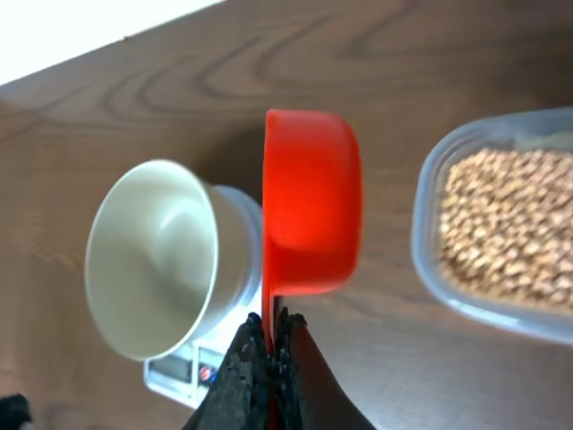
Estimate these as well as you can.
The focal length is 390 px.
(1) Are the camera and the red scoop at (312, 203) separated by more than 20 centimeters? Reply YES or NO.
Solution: NO
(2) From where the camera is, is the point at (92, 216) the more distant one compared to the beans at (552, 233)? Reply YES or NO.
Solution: YES
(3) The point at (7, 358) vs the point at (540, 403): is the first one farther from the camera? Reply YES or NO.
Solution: YES
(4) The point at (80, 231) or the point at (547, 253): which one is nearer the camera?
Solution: The point at (547, 253)
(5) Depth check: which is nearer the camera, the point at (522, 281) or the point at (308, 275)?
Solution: The point at (308, 275)
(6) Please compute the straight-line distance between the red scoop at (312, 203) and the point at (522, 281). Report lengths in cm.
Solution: Roughly 18.6 centimeters
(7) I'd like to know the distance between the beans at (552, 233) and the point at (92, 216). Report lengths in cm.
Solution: Roughly 53.5 centimeters
